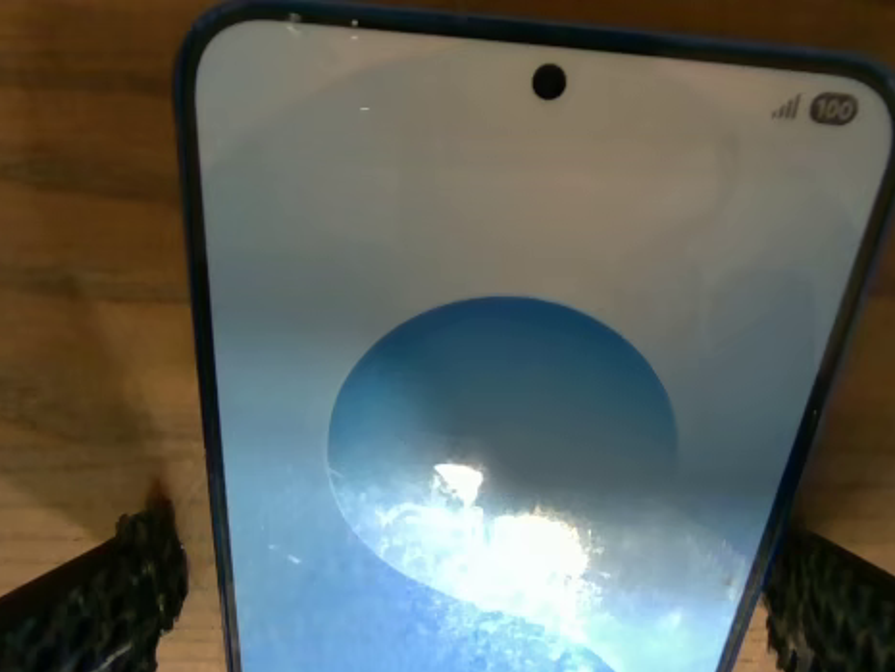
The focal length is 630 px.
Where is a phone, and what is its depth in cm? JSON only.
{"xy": [537, 220], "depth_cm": 7.1}
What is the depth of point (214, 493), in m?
0.086
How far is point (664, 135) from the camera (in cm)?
6.9
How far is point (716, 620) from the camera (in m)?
0.093
